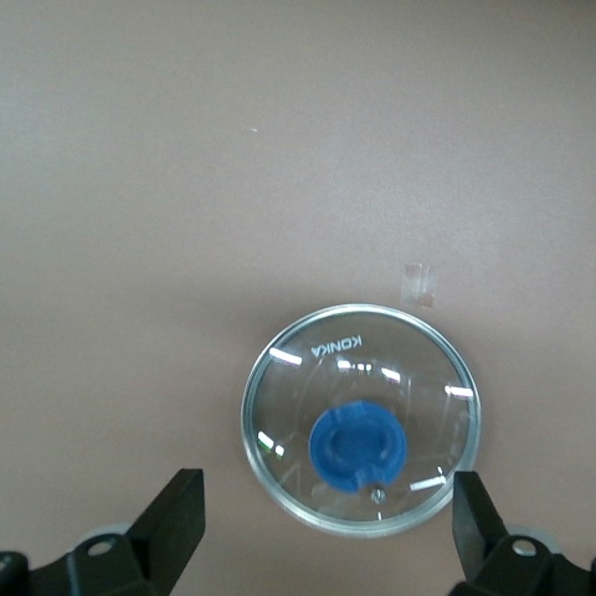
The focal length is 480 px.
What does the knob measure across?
61 mm
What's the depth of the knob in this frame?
302 mm
